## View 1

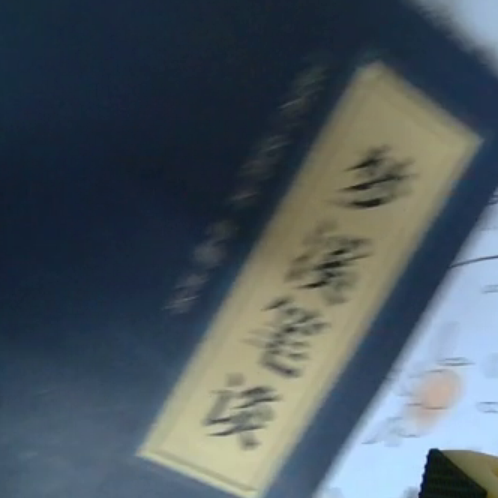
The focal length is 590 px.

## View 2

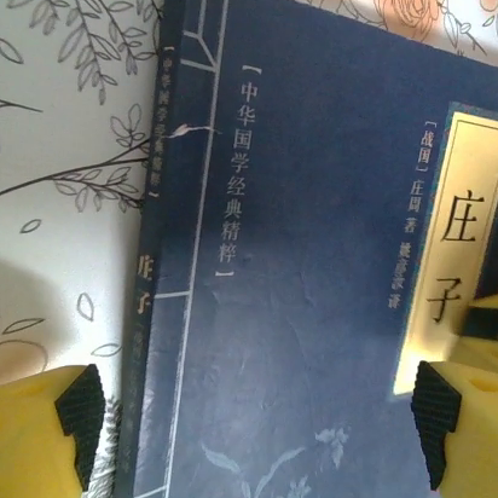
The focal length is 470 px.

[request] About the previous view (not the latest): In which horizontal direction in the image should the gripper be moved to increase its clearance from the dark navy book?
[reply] Right
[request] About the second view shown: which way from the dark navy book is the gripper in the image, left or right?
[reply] Left
